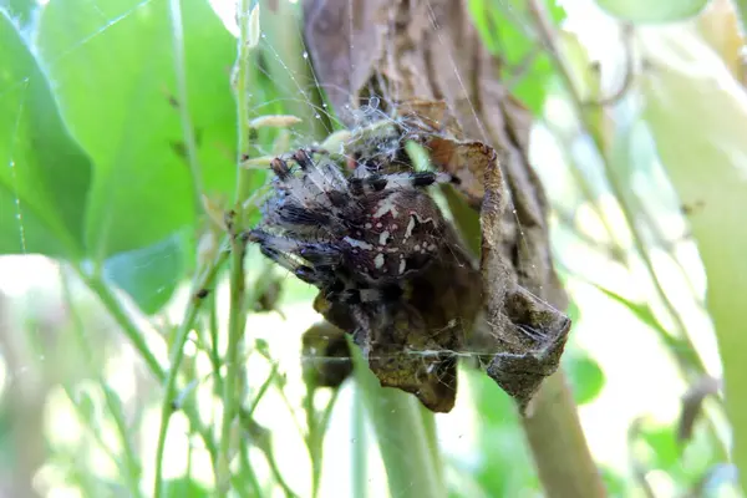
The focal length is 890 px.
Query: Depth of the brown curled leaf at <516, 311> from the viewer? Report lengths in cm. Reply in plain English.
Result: Roughly 7.8 centimeters from the viewpoint.
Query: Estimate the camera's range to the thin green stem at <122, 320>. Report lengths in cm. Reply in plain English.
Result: Estimated at 9.5 centimeters.
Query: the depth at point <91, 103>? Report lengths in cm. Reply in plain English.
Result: It's 9.6 centimeters away.
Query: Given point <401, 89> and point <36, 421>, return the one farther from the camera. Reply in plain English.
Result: I think point <36, 421>.
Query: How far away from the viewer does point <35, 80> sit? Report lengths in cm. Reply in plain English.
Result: About 9.1 centimeters from the camera.
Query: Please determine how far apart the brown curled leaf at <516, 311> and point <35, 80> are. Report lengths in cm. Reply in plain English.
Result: The distance is about 5.4 centimeters.
